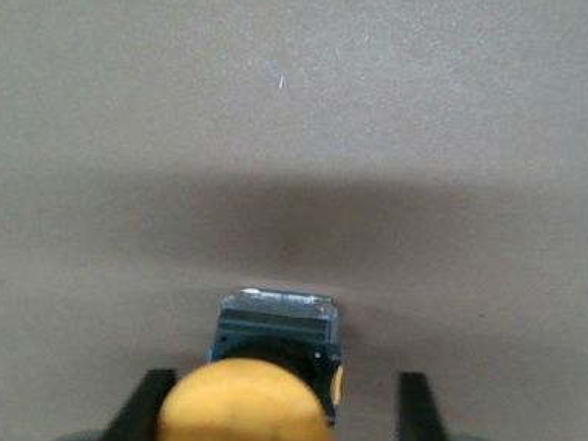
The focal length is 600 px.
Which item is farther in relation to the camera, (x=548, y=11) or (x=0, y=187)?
(x=0, y=187)

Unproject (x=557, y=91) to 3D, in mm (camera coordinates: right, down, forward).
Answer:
(87, -42, 189)

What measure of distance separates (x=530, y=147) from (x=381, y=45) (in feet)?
0.196

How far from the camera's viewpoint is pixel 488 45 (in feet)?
0.621

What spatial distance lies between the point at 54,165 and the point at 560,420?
196 millimetres

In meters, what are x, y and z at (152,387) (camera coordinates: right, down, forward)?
(-0.034, 0.040, 0.148)

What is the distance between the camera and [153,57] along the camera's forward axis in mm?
200

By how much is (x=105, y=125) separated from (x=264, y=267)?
0.072 meters

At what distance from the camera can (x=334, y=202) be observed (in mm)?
202

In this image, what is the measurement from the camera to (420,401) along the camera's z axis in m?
0.140

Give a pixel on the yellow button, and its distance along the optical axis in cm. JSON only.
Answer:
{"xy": [243, 438], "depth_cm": 13.1}

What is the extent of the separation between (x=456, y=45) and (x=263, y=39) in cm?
6.4

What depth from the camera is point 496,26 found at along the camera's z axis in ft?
0.617

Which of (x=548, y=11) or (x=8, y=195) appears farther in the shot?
(x=8, y=195)

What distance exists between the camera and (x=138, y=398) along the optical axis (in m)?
0.142

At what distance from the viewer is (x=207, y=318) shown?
0.212m

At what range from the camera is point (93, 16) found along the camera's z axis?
0.200 meters
